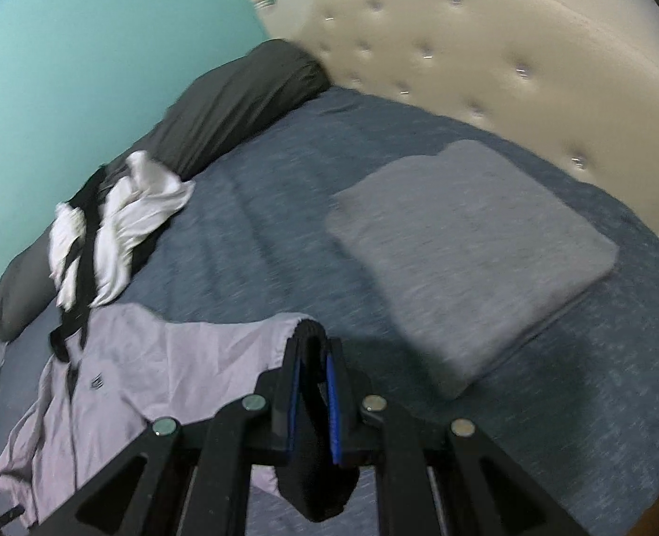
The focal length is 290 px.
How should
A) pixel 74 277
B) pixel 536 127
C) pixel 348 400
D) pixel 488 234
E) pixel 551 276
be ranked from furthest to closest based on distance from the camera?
pixel 74 277 > pixel 536 127 > pixel 488 234 > pixel 551 276 > pixel 348 400

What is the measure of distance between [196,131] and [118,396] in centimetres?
68.9

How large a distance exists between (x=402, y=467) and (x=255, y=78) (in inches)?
34.33

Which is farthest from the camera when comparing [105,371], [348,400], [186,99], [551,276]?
[186,99]

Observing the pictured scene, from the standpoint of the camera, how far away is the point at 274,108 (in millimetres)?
716

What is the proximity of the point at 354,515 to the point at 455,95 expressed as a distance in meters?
0.568

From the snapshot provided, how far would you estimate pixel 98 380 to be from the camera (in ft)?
1.260

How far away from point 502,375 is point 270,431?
21.5cm

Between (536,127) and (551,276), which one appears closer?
(551,276)

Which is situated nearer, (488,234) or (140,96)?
(488,234)

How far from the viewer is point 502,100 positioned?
0.309m

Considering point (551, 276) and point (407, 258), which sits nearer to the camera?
point (551, 276)

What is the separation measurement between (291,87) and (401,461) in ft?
2.775

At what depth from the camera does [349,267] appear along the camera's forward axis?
0.356m

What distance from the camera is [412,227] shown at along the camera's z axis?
28.5 centimetres

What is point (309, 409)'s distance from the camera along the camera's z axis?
3.88 inches

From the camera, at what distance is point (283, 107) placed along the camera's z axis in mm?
726

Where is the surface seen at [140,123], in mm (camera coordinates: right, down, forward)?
(-721, -569, 842)

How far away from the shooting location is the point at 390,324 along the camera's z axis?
11.46 inches

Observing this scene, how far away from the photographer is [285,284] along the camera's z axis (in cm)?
38.3

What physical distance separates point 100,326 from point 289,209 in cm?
46.9

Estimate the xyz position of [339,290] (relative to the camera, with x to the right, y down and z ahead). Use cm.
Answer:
(1.1, 2.7, 34.3)

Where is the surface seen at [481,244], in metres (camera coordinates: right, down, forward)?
(0.134, -0.022, 0.230)
